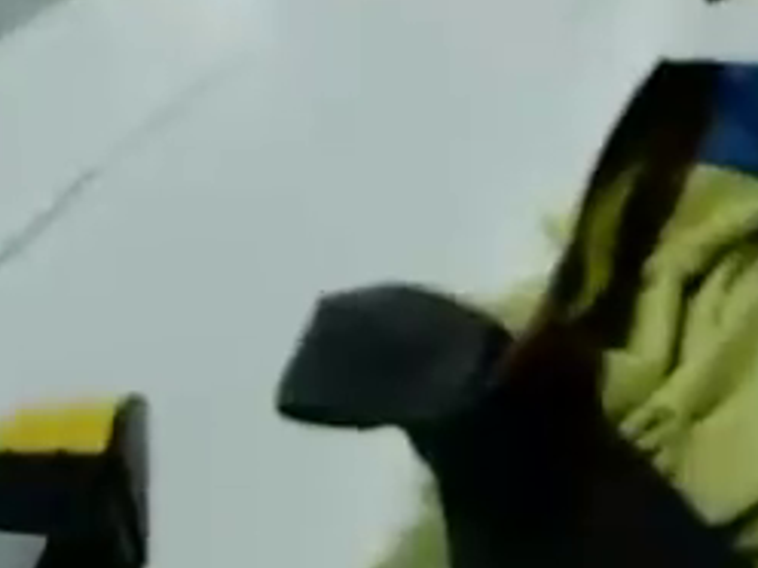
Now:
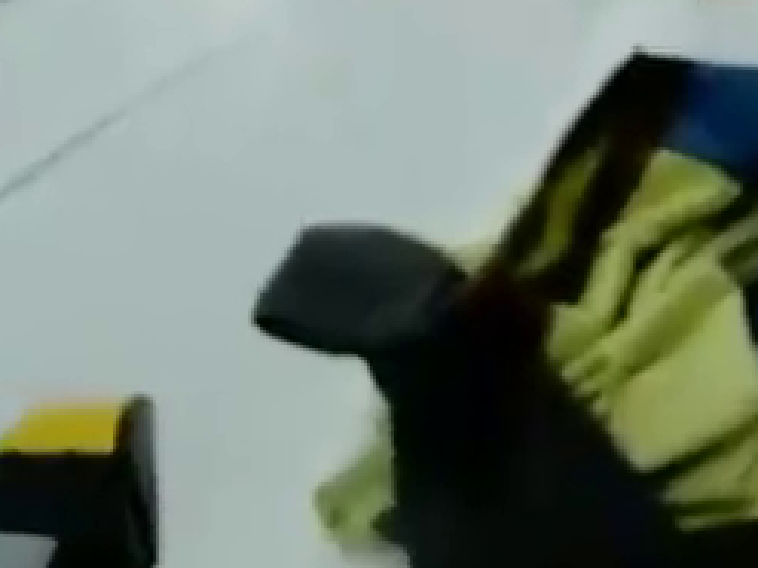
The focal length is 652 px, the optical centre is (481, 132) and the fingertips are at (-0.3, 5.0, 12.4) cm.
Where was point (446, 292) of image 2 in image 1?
[492, 359]
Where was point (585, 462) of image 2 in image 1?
[654, 521]
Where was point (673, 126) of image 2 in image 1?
[710, 137]
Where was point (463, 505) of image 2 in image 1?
out of view
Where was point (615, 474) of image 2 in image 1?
[688, 530]
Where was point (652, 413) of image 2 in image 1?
[721, 461]
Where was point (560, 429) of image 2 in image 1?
[625, 488]
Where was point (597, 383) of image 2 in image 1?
[659, 434]
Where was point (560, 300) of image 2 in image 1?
[610, 346]
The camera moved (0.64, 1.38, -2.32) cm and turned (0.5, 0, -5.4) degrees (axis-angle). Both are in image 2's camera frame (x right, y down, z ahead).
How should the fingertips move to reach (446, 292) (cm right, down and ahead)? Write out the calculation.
Same point in image 1: (492, 359)
Lens distortion: small
Without the rotation = (492, 359) rotated by (-0.5, 0, 5.4) degrees = (470, 365)
Shift in y = 365 − 292 = 73 px
Pixels from centre = 365 − 132 = 233 px
Depth = (focal length × move down − pixels from centre × move ahead) ÷ shift = (652 × 1.38 − 233 × (-2.32)) ÷ 73 = (899.76 − (-540.56)) ÷ 73 = 1440.32 ÷ 73 = 19.7 cm
Right of the camera ≈ -1.1 cm
Down from the camera ≈ 5.0 cm
Offset = (right, down, depth) − fingertips = (-1.1, 5.0, 19.7) − (-0.3, 5.0, 12.4) = (-0.8, 0.0, 7.3) cm
Would the fingertips close on that exact spot? no
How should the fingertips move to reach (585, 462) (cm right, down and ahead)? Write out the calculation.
Same point in image 1: (654, 521)
Lens distortion: too large to triangulate
Depth by eye ≈ 16.9 cm
Right of the camera ≈ 3.0 cm
Down from the camera ≈ 9.5 cm
Offset = (right, down, depth) − fingertips = (3.0, 9.5, 16.9) − (-0.3, 5.0, 12.4) = (3.3, 4.5, 4.5) cm
Would the fingertips close on that exact spot? no
